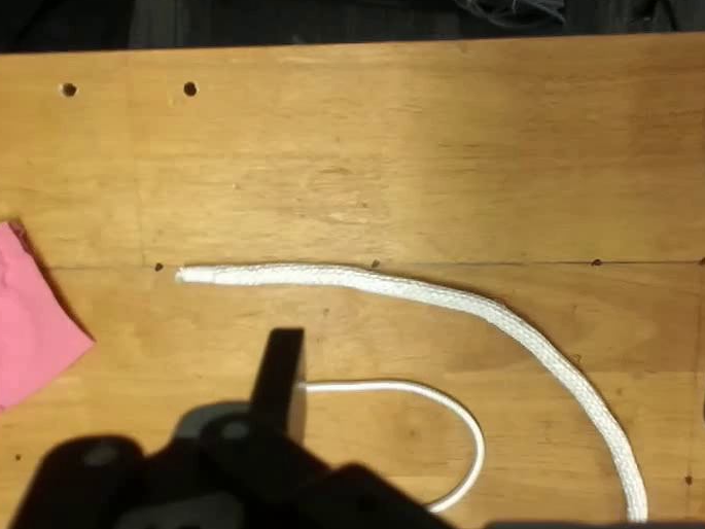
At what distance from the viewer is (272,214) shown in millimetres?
503

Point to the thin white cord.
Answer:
(481, 454)

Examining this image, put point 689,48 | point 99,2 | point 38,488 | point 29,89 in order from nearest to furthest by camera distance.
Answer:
point 38,488 < point 689,48 < point 29,89 < point 99,2

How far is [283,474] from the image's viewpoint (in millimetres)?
103

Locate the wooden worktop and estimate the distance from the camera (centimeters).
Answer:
[426,155], 48.7 centimeters

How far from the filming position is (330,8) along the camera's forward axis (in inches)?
54.02

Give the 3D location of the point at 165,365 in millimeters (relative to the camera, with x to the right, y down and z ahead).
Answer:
(-131, 71, 532)

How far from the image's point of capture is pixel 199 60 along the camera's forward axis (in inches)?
19.15

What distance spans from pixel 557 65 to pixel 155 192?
0.27m

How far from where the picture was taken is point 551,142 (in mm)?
478

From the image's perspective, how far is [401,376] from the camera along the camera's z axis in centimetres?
51.9

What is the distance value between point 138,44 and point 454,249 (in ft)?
3.69

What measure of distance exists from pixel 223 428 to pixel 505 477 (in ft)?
1.47

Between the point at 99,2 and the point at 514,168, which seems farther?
the point at 99,2

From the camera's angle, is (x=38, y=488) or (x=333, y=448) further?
(x=333, y=448)

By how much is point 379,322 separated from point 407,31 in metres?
0.98

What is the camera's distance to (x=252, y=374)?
0.53m

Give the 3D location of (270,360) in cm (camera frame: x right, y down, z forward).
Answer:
(-1.5, 1.8, 14.2)

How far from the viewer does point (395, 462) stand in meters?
0.53

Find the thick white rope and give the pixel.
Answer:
(542,349)
